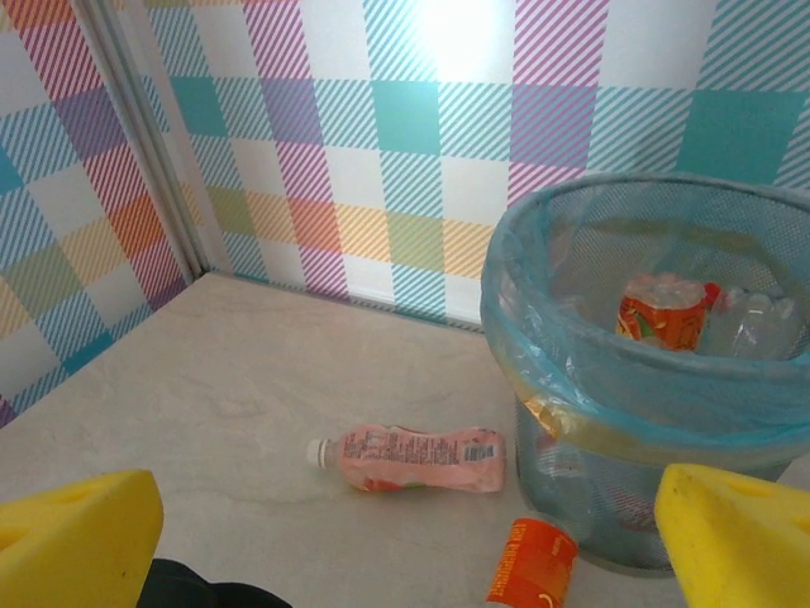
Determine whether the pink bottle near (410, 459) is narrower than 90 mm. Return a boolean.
true
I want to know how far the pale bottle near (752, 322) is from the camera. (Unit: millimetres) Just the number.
402
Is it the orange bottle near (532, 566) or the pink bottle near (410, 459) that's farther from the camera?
pink bottle
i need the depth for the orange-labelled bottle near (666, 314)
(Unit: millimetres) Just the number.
364
